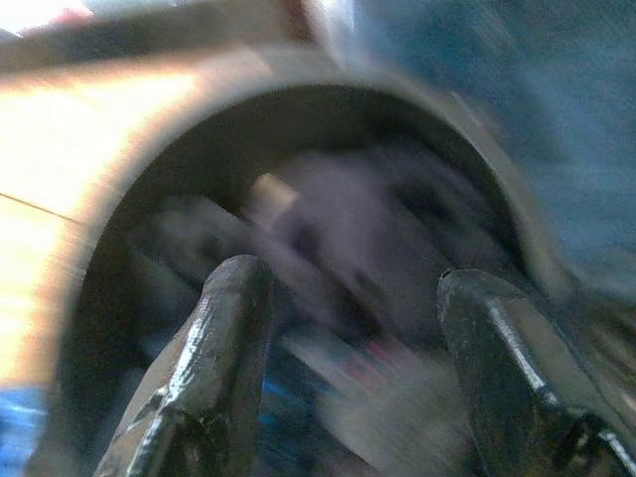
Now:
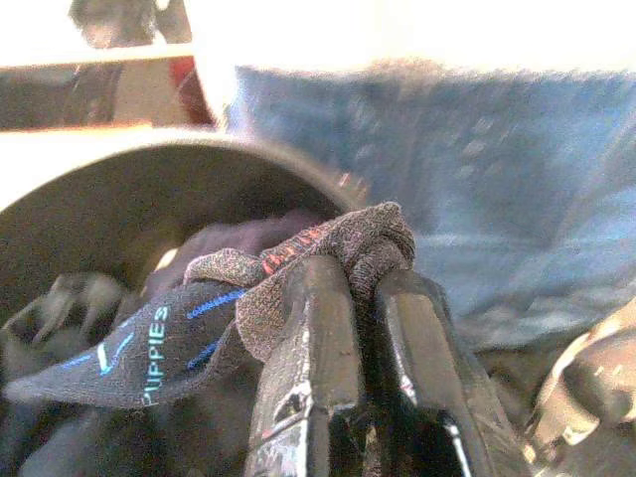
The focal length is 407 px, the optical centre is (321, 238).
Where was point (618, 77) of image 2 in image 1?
out of view
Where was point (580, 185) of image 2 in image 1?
out of view
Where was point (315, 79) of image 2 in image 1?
out of view
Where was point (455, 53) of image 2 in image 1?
out of view
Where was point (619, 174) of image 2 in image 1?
out of view
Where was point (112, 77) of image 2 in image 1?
out of view
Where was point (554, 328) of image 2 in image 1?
out of view
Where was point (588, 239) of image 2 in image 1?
out of view
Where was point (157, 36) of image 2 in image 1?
out of view
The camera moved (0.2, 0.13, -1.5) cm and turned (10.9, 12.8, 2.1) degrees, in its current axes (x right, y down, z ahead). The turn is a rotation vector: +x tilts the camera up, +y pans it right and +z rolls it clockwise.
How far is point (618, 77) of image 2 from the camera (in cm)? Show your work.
In image 1: out of view, so can't triangulate
Depth: about 27.9 cm
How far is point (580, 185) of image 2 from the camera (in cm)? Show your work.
In image 1: out of view, so can't triangulate
Depth: about 38.7 cm
